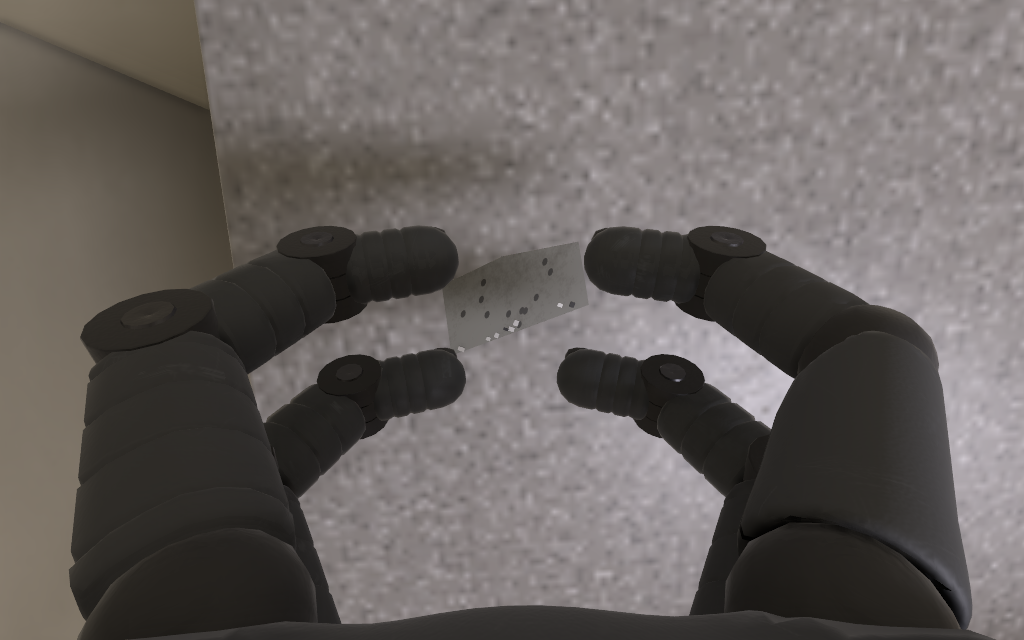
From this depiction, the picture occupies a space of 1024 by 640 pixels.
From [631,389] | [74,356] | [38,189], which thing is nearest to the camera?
[631,389]

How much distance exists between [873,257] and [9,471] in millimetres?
672

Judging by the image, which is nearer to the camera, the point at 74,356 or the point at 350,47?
the point at 350,47

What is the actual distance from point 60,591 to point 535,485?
568mm

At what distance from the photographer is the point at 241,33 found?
174 millimetres

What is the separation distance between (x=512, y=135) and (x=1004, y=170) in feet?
0.647

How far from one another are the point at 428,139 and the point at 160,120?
66.9 centimetres

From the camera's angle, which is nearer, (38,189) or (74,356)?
(38,189)

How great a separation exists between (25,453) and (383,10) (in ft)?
1.797

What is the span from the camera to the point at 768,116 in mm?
182

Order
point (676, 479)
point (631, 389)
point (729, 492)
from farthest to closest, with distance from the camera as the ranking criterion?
1. point (676, 479)
2. point (631, 389)
3. point (729, 492)

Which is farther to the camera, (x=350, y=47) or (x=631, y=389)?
(x=350, y=47)

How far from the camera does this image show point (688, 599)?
220mm

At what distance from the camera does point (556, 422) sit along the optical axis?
20.4 cm

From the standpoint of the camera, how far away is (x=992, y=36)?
178mm

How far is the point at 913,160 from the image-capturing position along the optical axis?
0.610 feet

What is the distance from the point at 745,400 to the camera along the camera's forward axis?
203 mm

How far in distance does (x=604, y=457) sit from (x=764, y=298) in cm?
13.7

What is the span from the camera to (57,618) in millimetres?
466

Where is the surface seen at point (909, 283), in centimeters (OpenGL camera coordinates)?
(16.5, 1.5, -19.5)

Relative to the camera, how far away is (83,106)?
52.0 cm

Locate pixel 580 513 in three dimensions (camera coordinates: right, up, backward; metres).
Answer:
(0.031, -0.087, -0.212)

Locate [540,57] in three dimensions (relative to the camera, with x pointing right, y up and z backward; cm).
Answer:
(1.1, 9.9, -17.7)
